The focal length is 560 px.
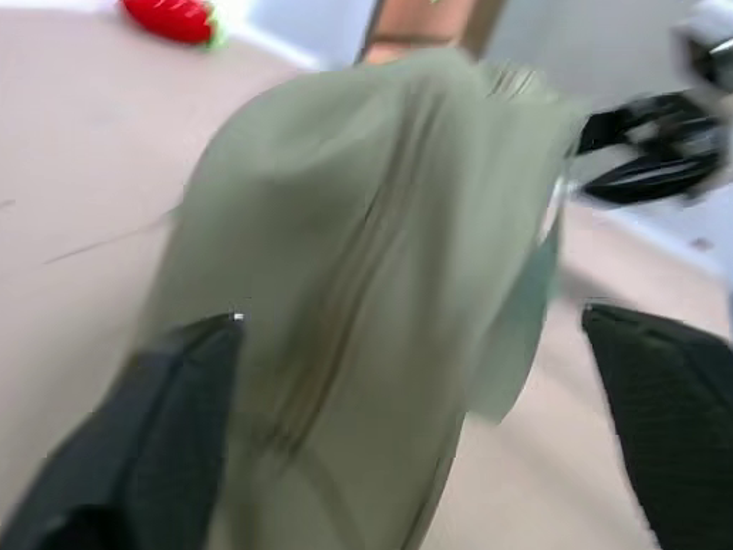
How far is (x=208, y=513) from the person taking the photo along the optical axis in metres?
0.077

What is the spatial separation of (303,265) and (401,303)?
23 mm

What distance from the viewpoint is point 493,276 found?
12.2 cm

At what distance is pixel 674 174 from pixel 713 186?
3.0 centimetres

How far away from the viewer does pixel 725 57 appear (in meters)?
0.351

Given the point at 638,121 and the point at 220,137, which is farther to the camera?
the point at 638,121

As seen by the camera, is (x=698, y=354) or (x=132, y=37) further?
(x=132, y=37)

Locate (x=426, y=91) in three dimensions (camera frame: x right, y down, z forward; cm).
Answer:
(1.4, -4.1, 12.8)

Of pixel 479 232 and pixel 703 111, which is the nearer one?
pixel 479 232

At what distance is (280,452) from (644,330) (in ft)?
0.275

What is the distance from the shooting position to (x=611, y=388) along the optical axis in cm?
9.2

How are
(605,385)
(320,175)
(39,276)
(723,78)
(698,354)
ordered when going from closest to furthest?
(698,354)
(605,385)
(320,175)
(39,276)
(723,78)

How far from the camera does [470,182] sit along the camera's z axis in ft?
0.415

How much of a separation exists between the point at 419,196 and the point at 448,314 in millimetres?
27

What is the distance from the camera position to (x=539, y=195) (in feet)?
0.431

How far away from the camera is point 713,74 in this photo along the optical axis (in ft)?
1.191

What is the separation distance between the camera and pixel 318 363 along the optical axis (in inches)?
4.96

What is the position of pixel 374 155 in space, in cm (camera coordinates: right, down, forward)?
(0.2, -2.6, 12.3)

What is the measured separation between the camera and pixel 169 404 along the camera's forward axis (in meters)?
0.068

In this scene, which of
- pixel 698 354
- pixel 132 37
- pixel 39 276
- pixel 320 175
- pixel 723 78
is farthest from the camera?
pixel 132 37

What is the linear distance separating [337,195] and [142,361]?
2.34 inches

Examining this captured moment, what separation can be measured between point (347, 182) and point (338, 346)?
0.036m

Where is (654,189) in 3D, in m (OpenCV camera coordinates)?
(0.196, -0.058, 0.381)
